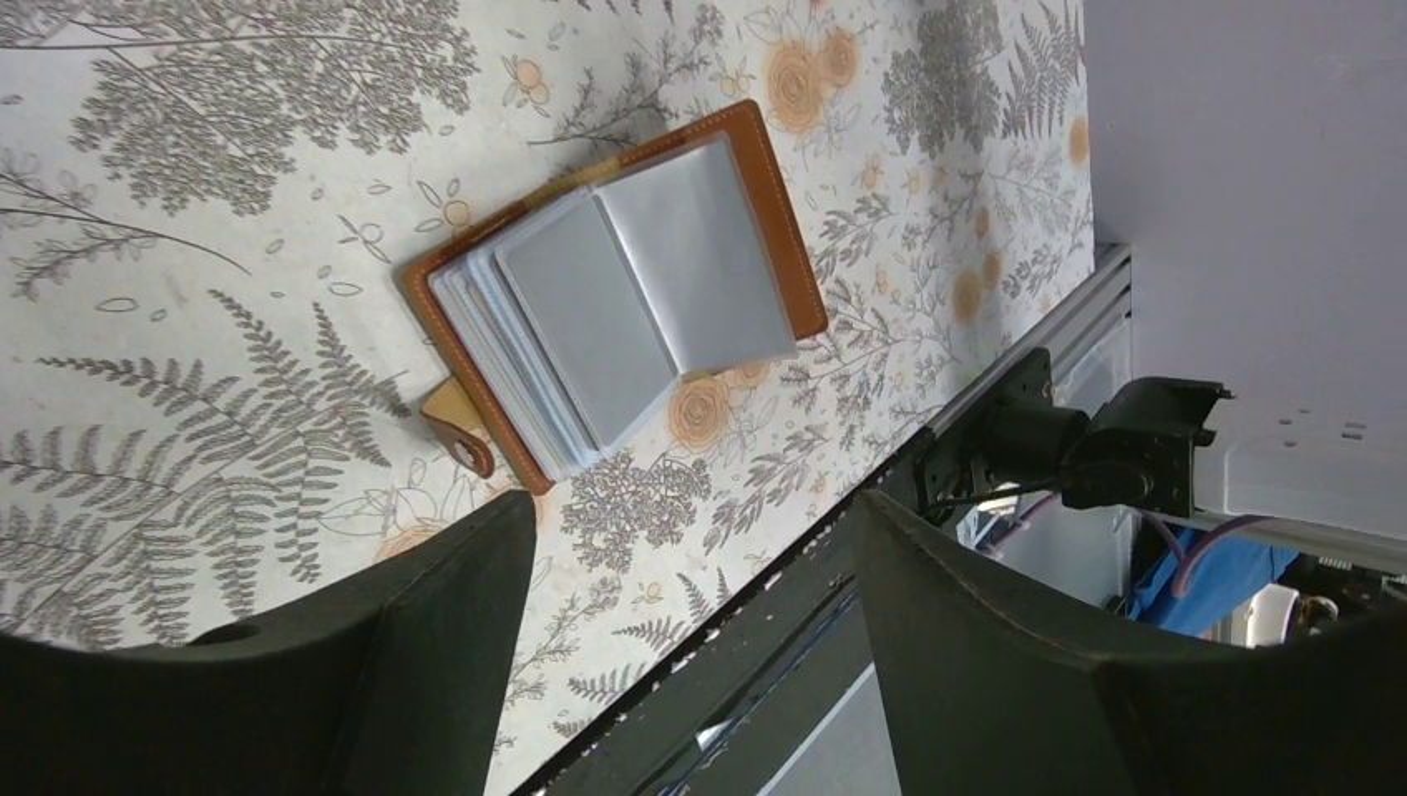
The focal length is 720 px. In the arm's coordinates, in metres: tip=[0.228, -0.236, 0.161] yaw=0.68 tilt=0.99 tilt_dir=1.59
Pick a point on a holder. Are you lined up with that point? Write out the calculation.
Holder: pixel (618, 299)
Going straight down, the gripper lands at: (436, 416)
Error right in the image ~ 0.073 m
Error up in the image ~ 0.040 m
Image right, in the arm's axes = (cos(yaw), sin(yaw)) = (cos(0.68), sin(0.68)) = (0.778, 0.629)
Image up, in the arm's axes = (-sin(yaw), cos(yaw)) = (-0.629, 0.778)
Move = error right * image right + error up * image up = 0.073 * (0.778, 0.629) + 0.040 * (-0.629, 0.778) = (0.032, 0.077) m
Goal = tip + move = (0.228, -0.236) + (0.032, 0.077) = (0.260, -0.159) m
Length of the move = sqrt(0.032**2 + 0.077**2) = 0.083 m
Lined up (within 0.02 m)? 0.083 >= 0.02, so no
